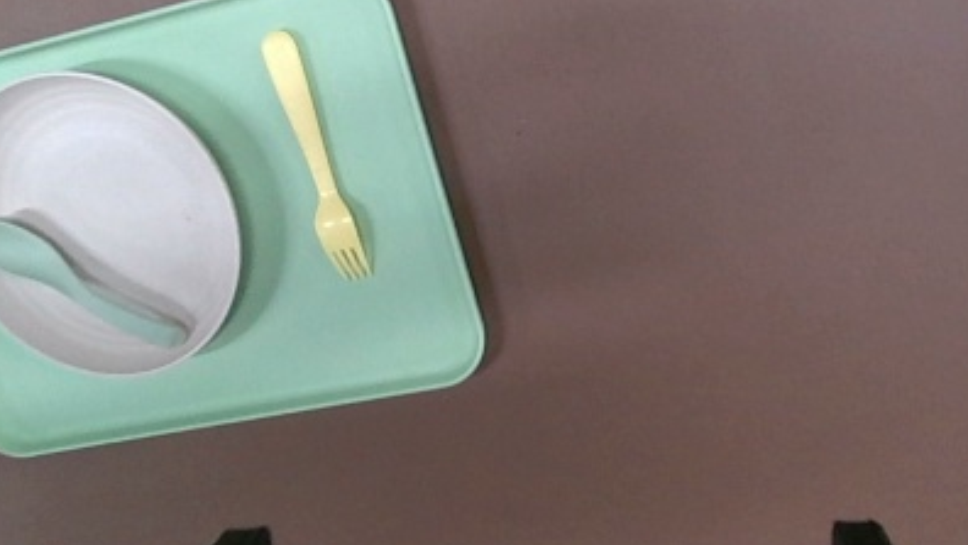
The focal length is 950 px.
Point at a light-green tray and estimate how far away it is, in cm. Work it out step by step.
Location: (309, 336)
Edges: (109, 22), (215, 424)
Apparent size = sqrt((215 - 109)**2 + (424 - 22)**2) = 416 px
Physical size ~ 26.9 cm
Depth = focal length * physical size / apparent size = 950 * 26.9 / 416 = 61.4 cm
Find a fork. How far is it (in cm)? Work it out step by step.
Location: (282, 54)
Edges: (271, 32), (353, 278)
Apparent size = sqrt((353 - 271)**2 + (278 - 32)**2) = 259 px
Physical size ~ 15.7 cm
Depth = focal length * physical size / apparent size = 950 * 15.7 / 259 = 57.6 cm
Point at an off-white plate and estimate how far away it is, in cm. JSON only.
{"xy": [77, 157], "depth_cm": 59.0}
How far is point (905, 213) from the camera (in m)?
0.541
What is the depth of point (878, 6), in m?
0.514
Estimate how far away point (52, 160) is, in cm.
59.3
